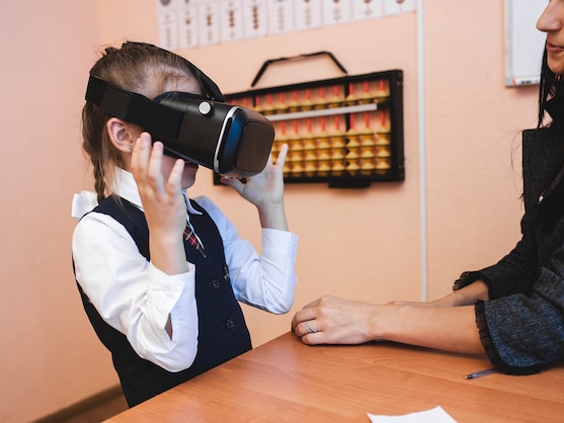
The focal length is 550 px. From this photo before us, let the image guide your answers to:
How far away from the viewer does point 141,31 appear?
8.50ft

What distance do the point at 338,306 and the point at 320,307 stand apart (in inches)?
1.3

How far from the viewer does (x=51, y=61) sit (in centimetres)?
239

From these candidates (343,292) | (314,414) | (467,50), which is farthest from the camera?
(343,292)

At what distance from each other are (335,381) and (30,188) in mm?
1919

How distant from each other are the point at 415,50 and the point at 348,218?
65 centimetres

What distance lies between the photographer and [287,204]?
7.33 feet

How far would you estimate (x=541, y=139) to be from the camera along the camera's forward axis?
1118 mm

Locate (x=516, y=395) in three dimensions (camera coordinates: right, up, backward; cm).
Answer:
(31, -24, -72)

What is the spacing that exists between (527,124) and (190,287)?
4.33 feet

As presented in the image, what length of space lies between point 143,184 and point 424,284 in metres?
1.36

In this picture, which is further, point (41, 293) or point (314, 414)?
point (41, 293)

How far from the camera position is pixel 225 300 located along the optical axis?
108 cm

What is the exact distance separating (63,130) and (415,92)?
1527mm

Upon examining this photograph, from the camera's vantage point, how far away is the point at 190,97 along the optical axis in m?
0.88

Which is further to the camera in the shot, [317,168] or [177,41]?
[177,41]

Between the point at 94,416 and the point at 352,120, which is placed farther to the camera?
the point at 94,416

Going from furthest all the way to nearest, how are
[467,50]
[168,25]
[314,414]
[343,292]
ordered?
[168,25], [343,292], [467,50], [314,414]

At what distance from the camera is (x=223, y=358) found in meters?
1.04

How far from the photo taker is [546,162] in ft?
3.59

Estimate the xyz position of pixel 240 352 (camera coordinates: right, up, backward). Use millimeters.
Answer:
(-83, -281, -1089)

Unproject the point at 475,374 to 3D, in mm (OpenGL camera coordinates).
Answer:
(277, -234, -781)

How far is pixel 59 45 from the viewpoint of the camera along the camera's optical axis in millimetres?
2426
